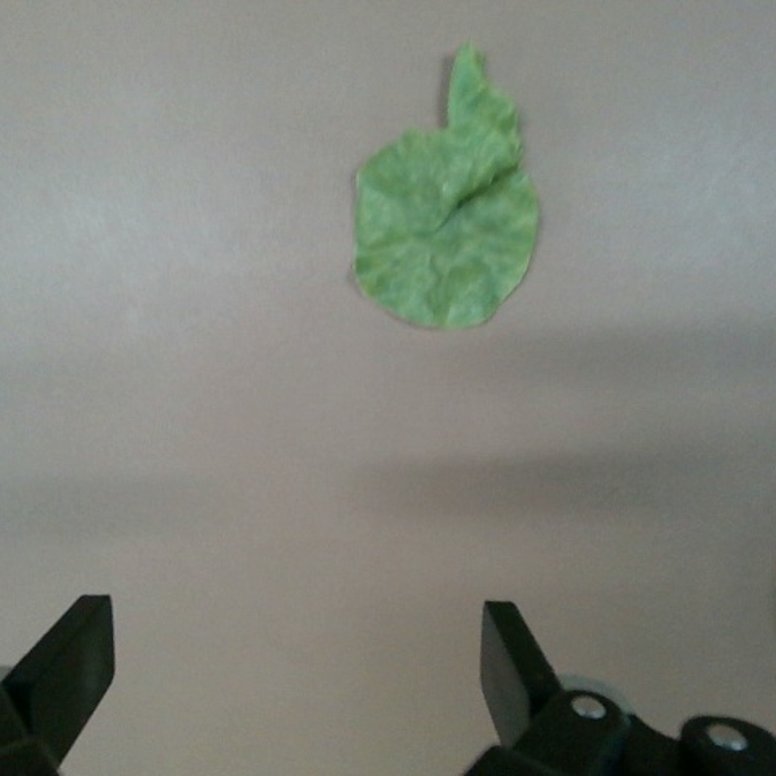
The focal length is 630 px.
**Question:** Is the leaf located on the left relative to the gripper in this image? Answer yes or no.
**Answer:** No.

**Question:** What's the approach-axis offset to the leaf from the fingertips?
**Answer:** Approximately 20.1 centimetres.

